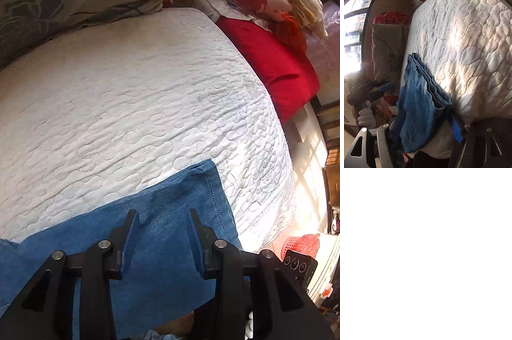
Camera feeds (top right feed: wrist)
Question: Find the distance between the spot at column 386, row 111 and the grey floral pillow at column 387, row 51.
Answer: ~87.2 cm

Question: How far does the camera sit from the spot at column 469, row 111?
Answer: ~8.2 cm

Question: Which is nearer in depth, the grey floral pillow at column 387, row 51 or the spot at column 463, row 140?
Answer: the spot at column 463, row 140

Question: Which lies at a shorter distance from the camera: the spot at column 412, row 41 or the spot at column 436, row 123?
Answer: the spot at column 436, row 123

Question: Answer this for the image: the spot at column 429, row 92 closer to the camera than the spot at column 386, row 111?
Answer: yes

